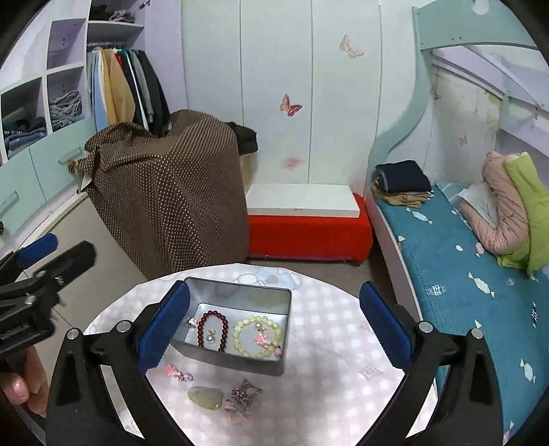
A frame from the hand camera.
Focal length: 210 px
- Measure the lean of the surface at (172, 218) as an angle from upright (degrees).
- 8°
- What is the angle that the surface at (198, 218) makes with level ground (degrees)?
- 84°
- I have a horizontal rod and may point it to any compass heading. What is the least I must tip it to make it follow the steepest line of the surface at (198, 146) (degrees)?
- 55°
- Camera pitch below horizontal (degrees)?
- 35°
